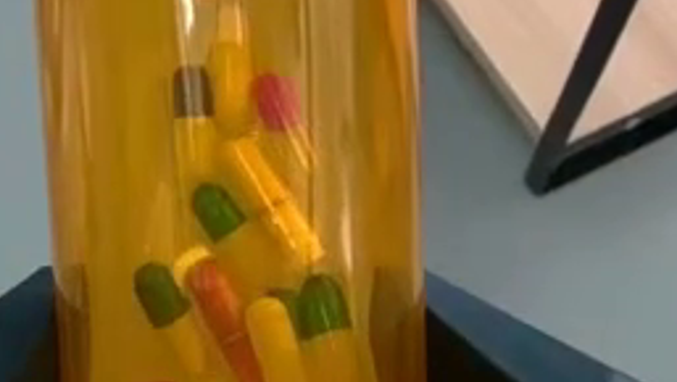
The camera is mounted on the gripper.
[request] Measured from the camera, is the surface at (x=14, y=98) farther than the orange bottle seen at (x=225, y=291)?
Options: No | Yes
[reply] Yes
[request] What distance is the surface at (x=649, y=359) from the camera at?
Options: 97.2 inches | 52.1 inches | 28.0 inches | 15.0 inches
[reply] 15.0 inches
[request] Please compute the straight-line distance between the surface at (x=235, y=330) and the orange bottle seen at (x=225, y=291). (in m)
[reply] 0.004 metres
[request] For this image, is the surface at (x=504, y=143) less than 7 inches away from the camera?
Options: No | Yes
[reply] No
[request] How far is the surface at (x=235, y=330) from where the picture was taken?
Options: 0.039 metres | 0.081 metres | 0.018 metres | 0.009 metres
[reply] 0.081 metres
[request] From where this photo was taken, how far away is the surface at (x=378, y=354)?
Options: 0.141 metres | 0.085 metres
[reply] 0.085 metres
